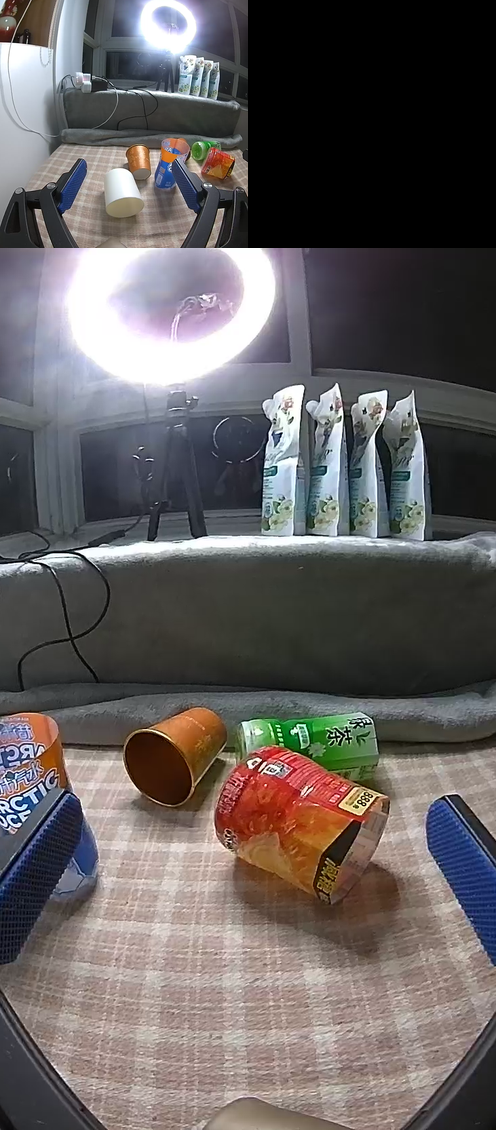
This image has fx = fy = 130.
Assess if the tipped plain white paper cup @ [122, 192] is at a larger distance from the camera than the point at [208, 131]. No
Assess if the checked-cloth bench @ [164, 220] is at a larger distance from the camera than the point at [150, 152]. No
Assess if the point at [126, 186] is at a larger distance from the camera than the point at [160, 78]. No
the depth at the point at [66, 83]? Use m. Approximately 0.535 m
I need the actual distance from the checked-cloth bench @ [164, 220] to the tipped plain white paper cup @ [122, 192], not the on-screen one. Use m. Approximately 0.118 m
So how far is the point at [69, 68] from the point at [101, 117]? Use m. Approximately 0.329 m
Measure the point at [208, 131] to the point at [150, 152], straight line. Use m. Approximately 0.301 m
